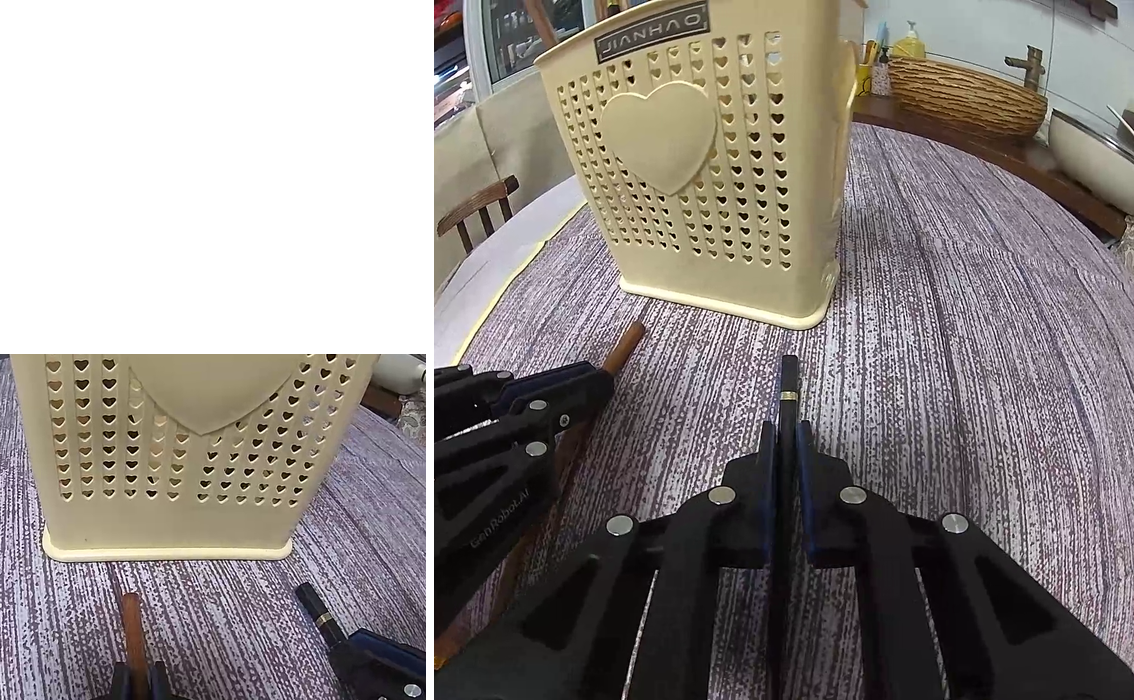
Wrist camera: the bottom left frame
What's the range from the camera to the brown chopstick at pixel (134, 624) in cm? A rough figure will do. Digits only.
13
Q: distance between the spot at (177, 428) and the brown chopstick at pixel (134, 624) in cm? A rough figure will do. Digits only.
8
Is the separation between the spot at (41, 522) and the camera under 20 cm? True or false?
true
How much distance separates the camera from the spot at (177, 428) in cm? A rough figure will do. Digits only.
12
